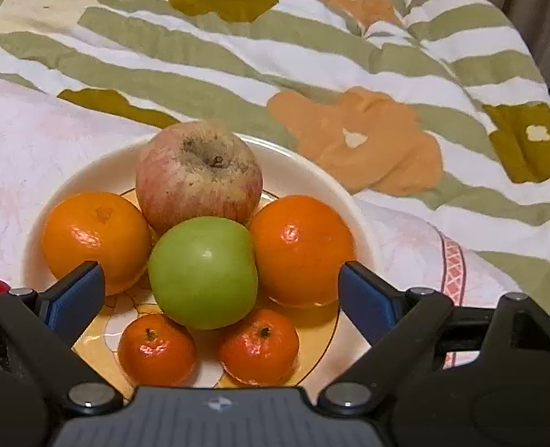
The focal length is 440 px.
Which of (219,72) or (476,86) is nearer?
(219,72)

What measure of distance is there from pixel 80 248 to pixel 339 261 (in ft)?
0.42

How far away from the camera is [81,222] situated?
203 mm

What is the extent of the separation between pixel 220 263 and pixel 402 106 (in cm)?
58.0

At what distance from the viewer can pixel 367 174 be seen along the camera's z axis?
0.59m

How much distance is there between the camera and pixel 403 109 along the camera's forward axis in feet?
2.20

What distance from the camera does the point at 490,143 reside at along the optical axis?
652mm

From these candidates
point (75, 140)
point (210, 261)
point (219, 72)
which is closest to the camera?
point (210, 261)

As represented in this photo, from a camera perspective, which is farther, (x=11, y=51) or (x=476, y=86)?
(x=476, y=86)

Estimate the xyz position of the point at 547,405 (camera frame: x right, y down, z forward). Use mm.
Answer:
(43, 29, 54)

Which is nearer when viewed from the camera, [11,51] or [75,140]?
[75,140]

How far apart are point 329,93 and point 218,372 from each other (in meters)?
0.57

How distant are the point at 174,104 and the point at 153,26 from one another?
0.23 metres

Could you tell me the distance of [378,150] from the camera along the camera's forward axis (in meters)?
0.61

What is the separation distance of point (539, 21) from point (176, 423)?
1.42 m

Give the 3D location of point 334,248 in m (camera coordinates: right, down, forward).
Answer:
(0.030, 0.013, 0.218)

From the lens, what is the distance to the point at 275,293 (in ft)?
0.73

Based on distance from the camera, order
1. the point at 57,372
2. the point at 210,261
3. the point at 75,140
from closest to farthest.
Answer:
the point at 57,372
the point at 210,261
the point at 75,140

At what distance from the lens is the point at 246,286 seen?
0.610 feet

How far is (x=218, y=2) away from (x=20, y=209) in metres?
0.70

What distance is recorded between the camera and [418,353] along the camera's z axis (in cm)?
7.6

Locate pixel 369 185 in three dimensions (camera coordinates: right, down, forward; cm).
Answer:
(12.9, -5.0, 58.5)

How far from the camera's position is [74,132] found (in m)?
0.31
